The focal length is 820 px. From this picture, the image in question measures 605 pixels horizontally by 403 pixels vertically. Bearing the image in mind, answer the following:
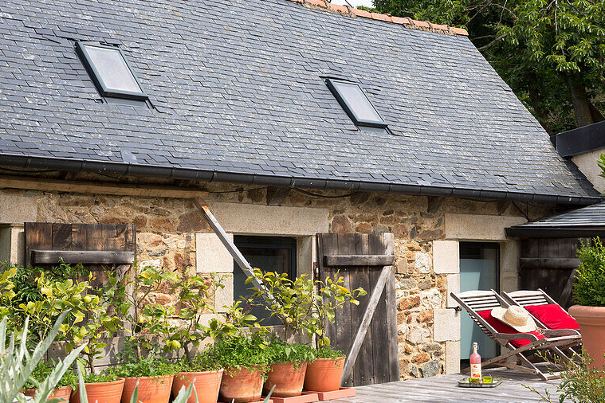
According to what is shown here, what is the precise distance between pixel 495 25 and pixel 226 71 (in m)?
9.71

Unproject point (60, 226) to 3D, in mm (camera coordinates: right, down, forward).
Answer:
(-1912, 199, 6481)

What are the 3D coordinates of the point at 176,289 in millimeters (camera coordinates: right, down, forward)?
(-1093, 765, 7098)

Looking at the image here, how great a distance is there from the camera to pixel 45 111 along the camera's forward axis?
688cm

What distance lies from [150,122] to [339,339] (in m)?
2.71

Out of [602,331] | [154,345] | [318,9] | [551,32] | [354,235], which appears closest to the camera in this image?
[602,331]

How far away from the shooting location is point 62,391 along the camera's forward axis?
18.3 ft

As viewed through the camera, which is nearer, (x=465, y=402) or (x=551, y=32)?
(x=465, y=402)

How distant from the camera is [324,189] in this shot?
796cm

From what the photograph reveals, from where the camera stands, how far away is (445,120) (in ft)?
33.3

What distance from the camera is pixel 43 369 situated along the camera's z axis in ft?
18.7

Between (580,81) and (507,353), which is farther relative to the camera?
(580,81)

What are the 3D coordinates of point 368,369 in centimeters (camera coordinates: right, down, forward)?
(66, 167, 812)

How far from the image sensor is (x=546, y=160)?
10663 millimetres

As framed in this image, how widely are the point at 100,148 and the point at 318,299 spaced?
2331 millimetres

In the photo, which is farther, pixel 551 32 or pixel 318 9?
pixel 551 32

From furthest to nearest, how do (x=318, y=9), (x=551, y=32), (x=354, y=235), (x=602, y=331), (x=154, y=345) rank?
(x=551, y=32), (x=318, y=9), (x=354, y=235), (x=154, y=345), (x=602, y=331)

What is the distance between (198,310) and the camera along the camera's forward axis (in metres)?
7.00

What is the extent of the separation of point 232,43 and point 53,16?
2096 millimetres

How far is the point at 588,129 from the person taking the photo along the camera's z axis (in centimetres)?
1087

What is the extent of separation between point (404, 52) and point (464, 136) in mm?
1932

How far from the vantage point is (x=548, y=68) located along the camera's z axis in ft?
52.3

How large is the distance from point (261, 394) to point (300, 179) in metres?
1.94
